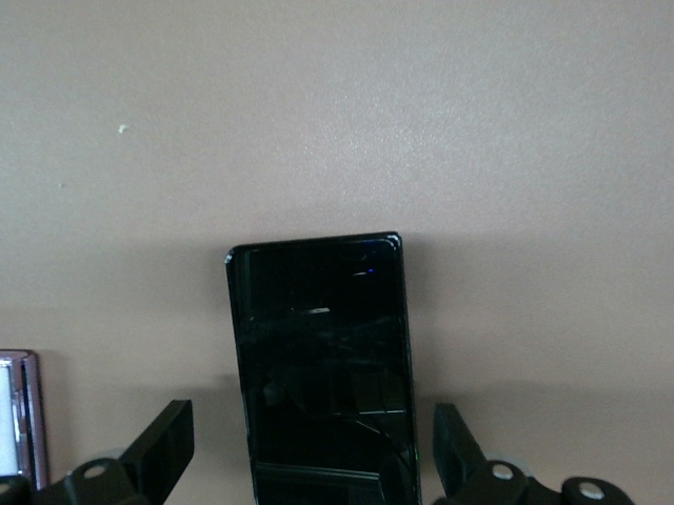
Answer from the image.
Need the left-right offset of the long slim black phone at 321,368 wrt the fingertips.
right by 0.3 centimetres
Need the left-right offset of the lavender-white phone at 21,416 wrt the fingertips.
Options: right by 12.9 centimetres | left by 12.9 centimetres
left by 12.9 centimetres
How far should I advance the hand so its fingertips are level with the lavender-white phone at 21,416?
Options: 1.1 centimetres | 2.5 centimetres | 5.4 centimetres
1.1 centimetres
